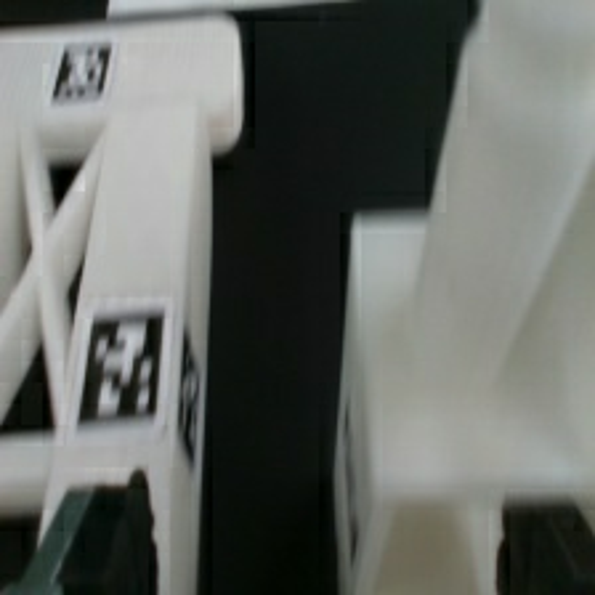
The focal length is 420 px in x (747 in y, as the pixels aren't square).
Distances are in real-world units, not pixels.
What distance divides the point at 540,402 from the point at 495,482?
0.037 ft

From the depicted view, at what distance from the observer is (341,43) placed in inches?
8.16

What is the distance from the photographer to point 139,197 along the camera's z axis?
0.134 meters

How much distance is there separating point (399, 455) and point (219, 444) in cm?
8.5

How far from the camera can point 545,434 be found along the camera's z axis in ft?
0.212

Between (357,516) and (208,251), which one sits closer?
(357,516)

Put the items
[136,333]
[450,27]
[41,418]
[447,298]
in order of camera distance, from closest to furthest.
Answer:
[447,298]
[136,333]
[41,418]
[450,27]

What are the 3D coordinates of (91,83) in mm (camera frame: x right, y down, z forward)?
(-84, -47, 169)

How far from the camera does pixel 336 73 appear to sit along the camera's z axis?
200 millimetres

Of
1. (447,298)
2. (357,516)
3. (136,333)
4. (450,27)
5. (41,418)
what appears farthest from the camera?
(450,27)

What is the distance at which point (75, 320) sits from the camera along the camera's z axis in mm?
118

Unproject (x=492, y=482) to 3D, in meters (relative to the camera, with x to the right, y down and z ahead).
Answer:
(0.028, 0.016, 0.062)

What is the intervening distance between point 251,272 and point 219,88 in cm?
4.4

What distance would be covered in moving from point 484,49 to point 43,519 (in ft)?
0.348

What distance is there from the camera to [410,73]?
0.198 m

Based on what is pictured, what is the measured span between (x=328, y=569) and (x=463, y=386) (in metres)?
0.070

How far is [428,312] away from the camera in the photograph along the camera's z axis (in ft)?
0.212

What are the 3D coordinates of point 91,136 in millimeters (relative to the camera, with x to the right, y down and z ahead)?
(-82, -34, 164)

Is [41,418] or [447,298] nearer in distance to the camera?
[447,298]

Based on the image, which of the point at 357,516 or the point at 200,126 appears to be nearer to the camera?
the point at 357,516

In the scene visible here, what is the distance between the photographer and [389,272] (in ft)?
0.242

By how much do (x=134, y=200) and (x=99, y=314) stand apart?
0.025 metres

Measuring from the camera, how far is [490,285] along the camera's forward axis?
5.8cm
